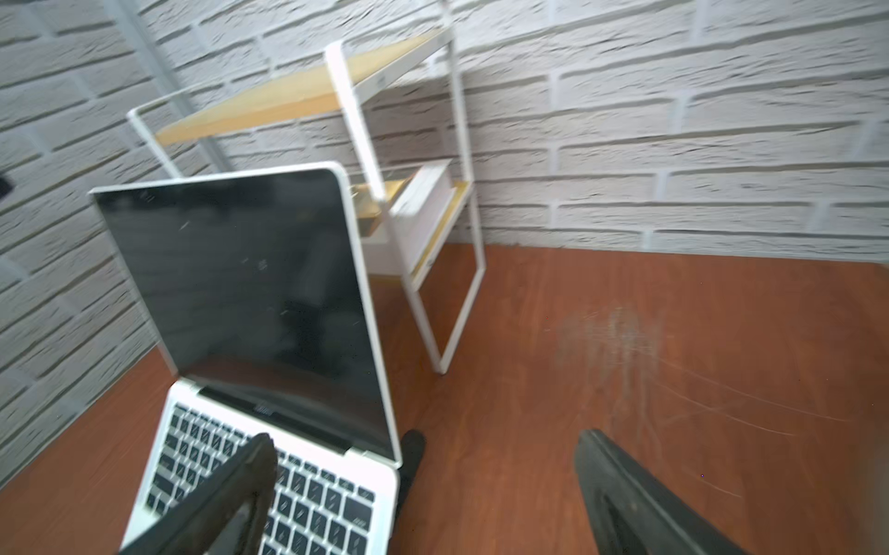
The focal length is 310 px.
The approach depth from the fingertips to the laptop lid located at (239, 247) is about 142 mm.
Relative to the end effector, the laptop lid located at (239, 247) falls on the left.
